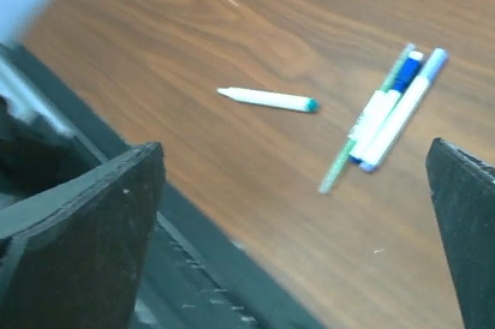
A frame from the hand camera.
The gripper is, relative to the blue cap at (406, 72) in this image, on the left.
As seen in the photo, from the gripper the white pen at (406, 106) is off to the right.
